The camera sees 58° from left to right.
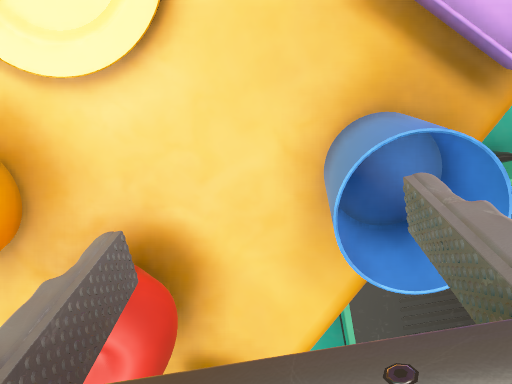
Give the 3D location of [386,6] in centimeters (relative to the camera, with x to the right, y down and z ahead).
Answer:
(8.1, -11.5, 29.0)

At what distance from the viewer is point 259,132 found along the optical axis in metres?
0.316

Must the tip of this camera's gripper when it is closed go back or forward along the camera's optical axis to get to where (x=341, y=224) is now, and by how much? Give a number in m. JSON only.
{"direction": "forward", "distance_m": 0.102}

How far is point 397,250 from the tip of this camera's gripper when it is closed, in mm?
138

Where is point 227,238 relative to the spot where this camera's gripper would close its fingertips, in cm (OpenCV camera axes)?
(-2.4, 1.8, 15.6)

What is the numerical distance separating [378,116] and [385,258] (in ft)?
0.287

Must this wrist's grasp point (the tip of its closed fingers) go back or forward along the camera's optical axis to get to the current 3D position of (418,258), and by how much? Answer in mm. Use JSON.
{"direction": "forward", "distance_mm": 94}

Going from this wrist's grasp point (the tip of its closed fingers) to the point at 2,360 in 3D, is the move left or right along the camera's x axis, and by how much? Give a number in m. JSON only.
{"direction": "left", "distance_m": 0.063}

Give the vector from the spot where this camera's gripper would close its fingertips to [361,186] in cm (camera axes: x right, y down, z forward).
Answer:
(6.8, -1.9, 13.2)

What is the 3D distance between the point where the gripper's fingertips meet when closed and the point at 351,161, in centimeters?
7.6

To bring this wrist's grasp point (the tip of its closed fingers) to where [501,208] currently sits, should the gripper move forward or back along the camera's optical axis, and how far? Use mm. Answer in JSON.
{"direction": "forward", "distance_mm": 56}

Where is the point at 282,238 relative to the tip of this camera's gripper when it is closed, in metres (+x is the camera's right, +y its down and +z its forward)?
(0.016, 0.018, 0.155)

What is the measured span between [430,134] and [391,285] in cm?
11.0

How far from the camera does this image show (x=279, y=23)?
0.294 meters

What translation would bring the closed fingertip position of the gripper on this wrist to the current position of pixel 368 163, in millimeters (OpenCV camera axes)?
(72, -35, 127)

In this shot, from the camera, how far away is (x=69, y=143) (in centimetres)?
32.2

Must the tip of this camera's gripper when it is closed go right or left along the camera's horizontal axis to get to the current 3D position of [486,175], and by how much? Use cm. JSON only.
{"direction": "right", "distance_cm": 12.0}

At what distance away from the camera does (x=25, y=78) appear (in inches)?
12.16

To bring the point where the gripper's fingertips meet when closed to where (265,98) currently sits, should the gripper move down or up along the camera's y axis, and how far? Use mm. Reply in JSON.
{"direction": "up", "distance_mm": 78}

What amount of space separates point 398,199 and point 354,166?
104mm
